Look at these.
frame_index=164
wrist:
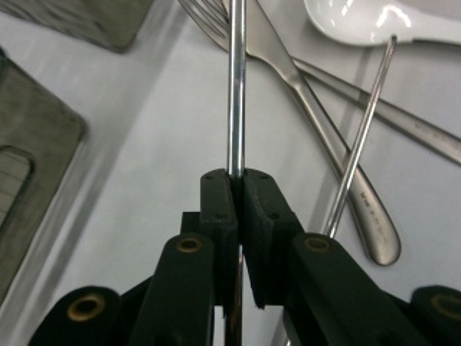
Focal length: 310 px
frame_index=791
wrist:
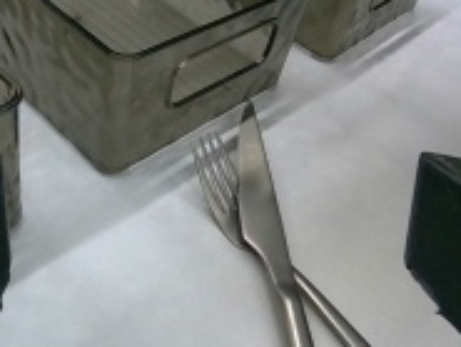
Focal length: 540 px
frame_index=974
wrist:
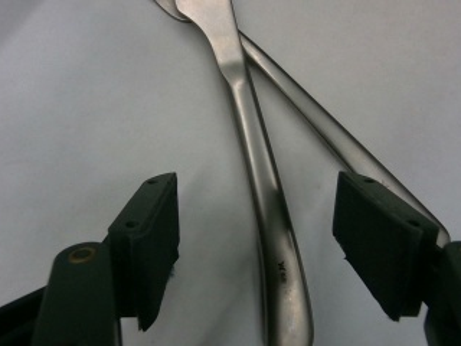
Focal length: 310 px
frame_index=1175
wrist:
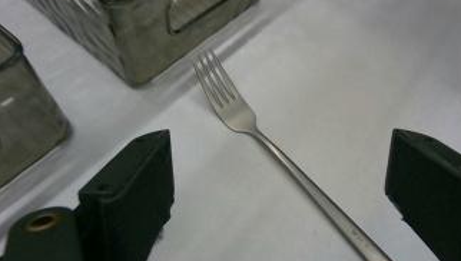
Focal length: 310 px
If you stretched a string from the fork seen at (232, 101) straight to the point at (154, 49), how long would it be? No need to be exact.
About 6 centimeters, straight-line.

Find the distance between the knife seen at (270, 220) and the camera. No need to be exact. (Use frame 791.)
Roughly 27 centimeters.

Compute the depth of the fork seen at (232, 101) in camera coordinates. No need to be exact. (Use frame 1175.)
I'd estimate 23 centimeters.

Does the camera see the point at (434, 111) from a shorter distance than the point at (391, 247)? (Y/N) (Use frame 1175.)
N

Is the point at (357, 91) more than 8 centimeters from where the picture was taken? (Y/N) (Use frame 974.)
Y

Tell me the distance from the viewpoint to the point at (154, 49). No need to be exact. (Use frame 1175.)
Approximately 21 centimeters.

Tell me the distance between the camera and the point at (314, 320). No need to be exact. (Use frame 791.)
25 centimeters, roughly.

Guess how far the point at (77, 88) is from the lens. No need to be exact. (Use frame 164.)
Looks like 19 centimeters.

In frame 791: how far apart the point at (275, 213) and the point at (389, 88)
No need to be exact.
17 centimeters or so.

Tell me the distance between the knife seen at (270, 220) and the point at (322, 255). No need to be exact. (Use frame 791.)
I get 3 centimeters.

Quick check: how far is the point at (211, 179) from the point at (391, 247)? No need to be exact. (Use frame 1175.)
roughly 12 centimeters

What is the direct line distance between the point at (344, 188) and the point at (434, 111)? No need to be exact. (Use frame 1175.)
Around 12 centimeters.

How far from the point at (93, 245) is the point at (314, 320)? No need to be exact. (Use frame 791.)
It comes to 11 centimeters.

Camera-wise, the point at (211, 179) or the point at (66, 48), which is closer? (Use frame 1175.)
The point at (211, 179).

